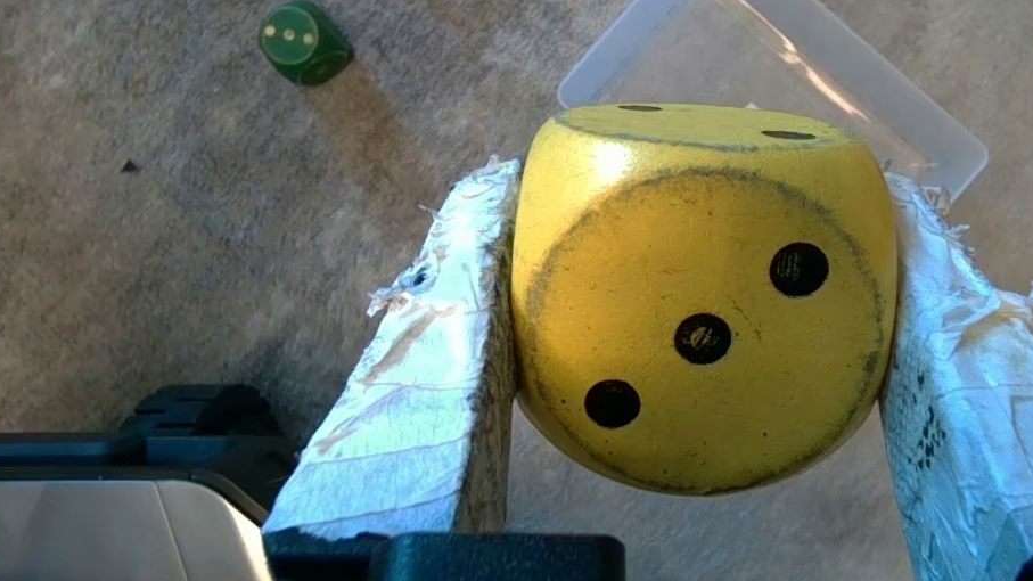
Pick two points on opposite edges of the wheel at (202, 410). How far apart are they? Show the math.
True size ≈ 9.5 cm
Opposite edges: (133, 410), (270, 410)
Size in pixels = 270 - 133 = 137 px
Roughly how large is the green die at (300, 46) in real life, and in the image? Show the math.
True size ≈ 5.4 cm
Opposite edges: (275, 67), (330, 21)
Size in pixels = √((330 - 275)² + (67 - 21)²) = 72 px
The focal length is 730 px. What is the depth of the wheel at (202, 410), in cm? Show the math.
Distance from the camera = focal length · true size / size in pixels = 730 · 9.5 / 137 = 50.6 cm
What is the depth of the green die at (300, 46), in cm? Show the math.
Distance from the camera = focal length · true size / size in pixels = 730 · 5.4 / 72 = 54.8 cm
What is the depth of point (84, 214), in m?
0.604
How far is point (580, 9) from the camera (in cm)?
59.7
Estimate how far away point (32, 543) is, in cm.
34.6
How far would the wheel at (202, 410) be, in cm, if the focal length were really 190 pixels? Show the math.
Distance from the camera = focal length · true size / size in pixels = 190 · 9.5 / 137 = 13.2 cm
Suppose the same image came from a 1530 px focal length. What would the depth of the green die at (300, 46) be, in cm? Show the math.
Distance from the camera = focal length · true size / size in pixels = 1530 · 5.4 / 72 = 114.8 cm
